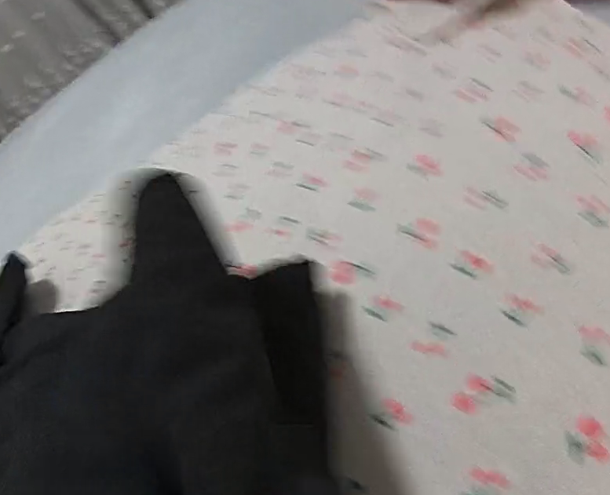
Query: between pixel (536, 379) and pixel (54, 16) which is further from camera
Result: Pixel (54, 16) lies farther out.
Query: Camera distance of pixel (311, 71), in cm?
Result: Around 38.4 cm.
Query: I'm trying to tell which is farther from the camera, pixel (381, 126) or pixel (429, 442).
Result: Pixel (381, 126).
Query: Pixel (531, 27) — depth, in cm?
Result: Roughly 27.6 cm.
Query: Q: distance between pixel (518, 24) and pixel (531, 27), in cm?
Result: Approximately 1.1 cm.
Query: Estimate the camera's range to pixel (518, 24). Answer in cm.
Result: Approximately 28.5 cm.
